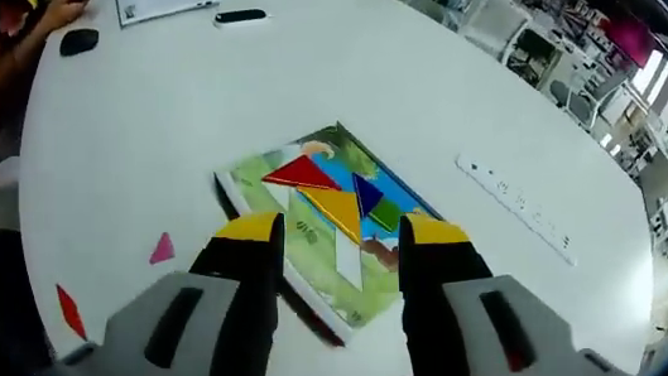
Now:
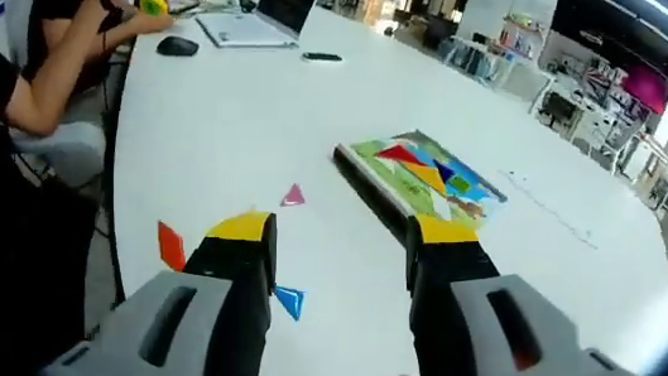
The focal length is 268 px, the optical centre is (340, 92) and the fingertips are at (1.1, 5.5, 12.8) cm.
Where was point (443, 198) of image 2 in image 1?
[355, 246]
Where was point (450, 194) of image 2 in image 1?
[367, 237]
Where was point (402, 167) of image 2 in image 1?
[300, 196]
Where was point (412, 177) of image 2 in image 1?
[313, 213]
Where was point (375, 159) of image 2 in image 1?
[263, 187]
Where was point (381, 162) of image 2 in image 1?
[271, 191]
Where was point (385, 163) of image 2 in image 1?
[276, 192]
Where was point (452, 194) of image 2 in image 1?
[371, 237]
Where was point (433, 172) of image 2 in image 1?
[348, 199]
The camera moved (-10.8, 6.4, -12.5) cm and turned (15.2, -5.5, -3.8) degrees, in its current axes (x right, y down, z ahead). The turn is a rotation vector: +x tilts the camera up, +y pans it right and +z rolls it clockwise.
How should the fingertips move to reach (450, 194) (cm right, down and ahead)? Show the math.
In image 1: (367, 237)
Lens distortion: noticeable, but triangulation still works here
Corrected for the turn = (367, 237) rotated by (-15.2, 5.5, 3.8) degrees = (388, 354)
Shift in y = 354 - 194 = 160 px
Pixels from centre = 354 - 92 = 262 px
Depth = (focal length * move down - pixels from centre * move ahead) / shift = (268 * 6.4 - 262 * (-12.5)) / 160 = (1715.2 - (-3275)) / 160 = 4990.2 / 160 = 31.2 cm
Right of the camera ≈ 14.4 cm
Down from the camera ≈ 13.5 cm
From the fingertips = (right, down, depth) - fingertips = (14.4, 13.5, 31.2) - (1.1, 5.5, 12.8) = (13.3, 8.0, 18.4) cm
Between the fingers? no
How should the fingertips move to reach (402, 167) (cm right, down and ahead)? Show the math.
In image 1: (300, 196)
Lens distortion: small
Corrected for the turn = (300, 196) rotated by (-15.2, 5.5, 3.8) degrees = (312, 285)
Shift in y = 285 - 167 = 118 px
Pixels from centre = 285 - 92 = 193 px
Depth = (focal length * move down - pixels from centre * move ahead) / shift = (268 * 6.4 - 193 * (-12.5)) / 118 = (1715.2 - (-2412.5)) / 118 = 4127.7 / 118 = 35.0 cm
Right of the camera ≈ 8.5 cm
Down from the camera ≈ 10.3 cm
From the fingertips = (right, down, depth) - fingertips = (8.5, 10.3, 35.0) - (1.1, 5.5, 12.8) = (7.4, 4.8, 22.2) cm
Between the fingers? no
